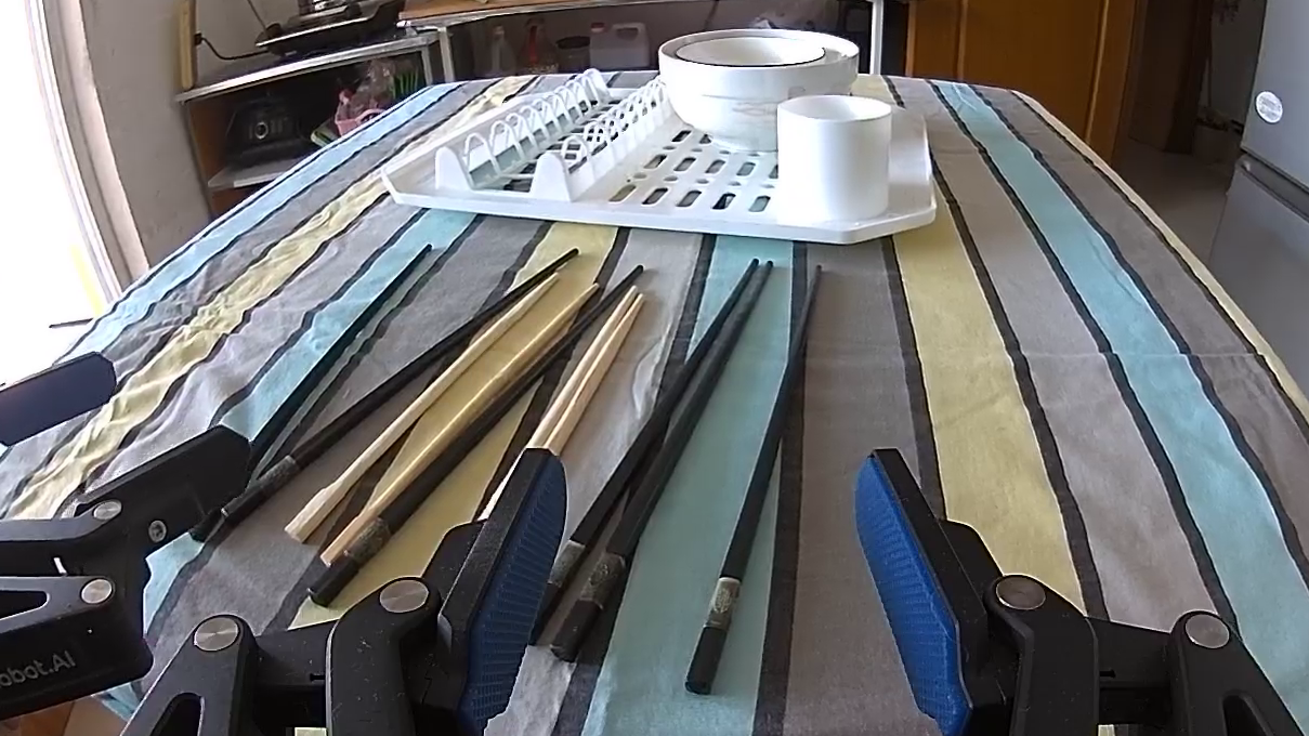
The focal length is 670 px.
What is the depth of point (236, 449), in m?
0.134
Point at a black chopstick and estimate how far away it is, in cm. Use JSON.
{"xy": [719, 614], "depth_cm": 17.9}
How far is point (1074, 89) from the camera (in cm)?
168.3
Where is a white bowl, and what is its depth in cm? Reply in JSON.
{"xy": [724, 81], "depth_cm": 44.2}
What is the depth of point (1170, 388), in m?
0.258
